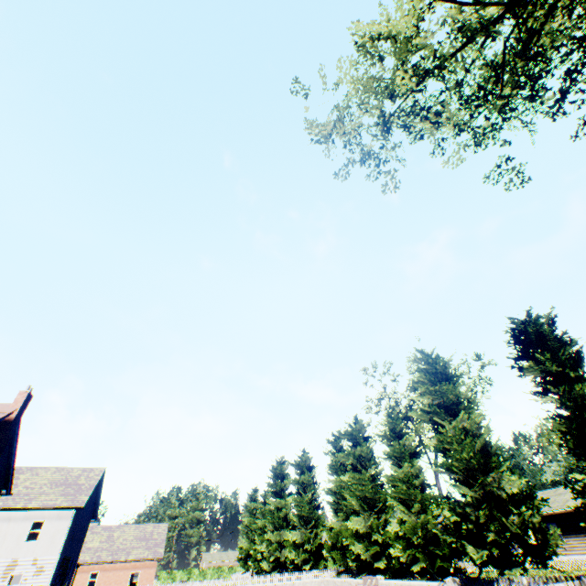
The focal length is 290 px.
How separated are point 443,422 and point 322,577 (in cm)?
1745

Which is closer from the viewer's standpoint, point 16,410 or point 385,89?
point 385,89

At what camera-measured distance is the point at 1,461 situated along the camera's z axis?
67.3 feet

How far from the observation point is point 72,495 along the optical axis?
29203 mm

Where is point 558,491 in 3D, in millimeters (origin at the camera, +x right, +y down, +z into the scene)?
(29770, 22263, 32906)

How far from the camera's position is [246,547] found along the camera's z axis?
4709cm

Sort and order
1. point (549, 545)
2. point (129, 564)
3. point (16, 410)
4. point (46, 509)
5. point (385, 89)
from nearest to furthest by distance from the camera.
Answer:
1. point (385, 89)
2. point (549, 545)
3. point (16, 410)
4. point (46, 509)
5. point (129, 564)

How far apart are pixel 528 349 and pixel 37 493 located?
43.5 metres

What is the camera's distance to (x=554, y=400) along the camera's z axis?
542 inches

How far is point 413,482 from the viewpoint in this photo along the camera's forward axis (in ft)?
67.9

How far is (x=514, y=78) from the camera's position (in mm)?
10266

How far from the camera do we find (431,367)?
68.7 ft

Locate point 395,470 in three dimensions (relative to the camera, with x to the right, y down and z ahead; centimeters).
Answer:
(789, 1369, 2264)

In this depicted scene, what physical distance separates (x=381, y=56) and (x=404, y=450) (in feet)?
80.9

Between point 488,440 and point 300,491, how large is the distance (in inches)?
890

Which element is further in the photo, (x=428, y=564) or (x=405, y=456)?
(x=405, y=456)

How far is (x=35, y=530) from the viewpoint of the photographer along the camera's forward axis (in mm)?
26266

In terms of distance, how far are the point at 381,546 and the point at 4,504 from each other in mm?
33266

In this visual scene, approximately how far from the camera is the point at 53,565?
996 inches

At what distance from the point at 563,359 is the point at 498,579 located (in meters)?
11.0

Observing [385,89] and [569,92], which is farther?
[385,89]

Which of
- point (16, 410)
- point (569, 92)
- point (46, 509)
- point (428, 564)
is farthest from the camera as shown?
point (46, 509)

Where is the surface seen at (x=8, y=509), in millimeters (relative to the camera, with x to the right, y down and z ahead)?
(-25456, 19389, 26234)
